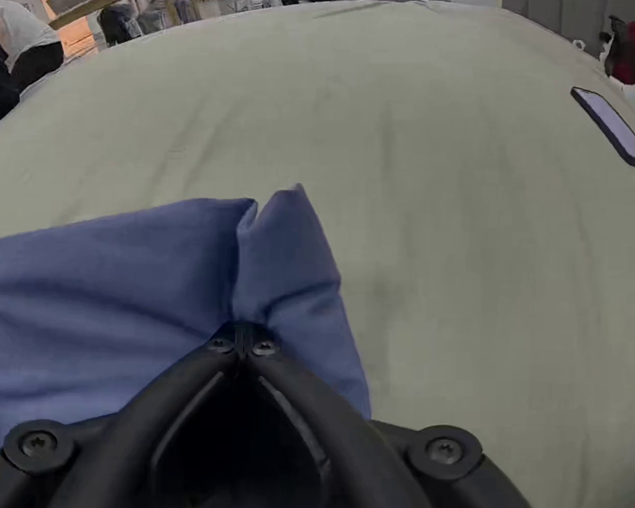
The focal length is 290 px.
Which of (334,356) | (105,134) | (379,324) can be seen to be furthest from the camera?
(105,134)

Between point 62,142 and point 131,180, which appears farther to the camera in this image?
point 62,142

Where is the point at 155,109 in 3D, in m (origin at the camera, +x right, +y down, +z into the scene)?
(-0.192, -0.172, 0.282)

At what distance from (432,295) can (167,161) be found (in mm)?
224

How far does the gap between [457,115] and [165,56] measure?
1.804 ft

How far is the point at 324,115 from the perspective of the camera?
0.804 ft

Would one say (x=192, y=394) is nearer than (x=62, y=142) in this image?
Yes

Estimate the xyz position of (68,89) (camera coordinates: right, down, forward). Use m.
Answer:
(-0.579, -0.376, 0.430)

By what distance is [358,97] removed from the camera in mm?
265

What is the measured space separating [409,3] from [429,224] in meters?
0.857

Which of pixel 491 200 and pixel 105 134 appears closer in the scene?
pixel 491 200

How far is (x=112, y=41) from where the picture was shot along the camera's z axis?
155.2cm

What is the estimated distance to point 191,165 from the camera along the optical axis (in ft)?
0.694

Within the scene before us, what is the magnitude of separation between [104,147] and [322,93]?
0.248m

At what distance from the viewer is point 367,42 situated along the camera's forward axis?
376mm

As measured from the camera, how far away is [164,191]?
195 millimetres

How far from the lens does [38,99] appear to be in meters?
0.447

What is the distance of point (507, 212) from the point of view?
0.571ft

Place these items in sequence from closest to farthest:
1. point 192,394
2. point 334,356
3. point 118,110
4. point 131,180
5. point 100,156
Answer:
1. point 192,394
2. point 334,356
3. point 131,180
4. point 100,156
5. point 118,110

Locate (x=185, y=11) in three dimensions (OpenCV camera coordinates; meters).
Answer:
(-0.981, -1.951, 1.604)

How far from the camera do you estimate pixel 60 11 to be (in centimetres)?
94.9

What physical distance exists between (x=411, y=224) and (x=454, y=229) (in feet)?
0.091

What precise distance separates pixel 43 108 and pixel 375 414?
77.2cm
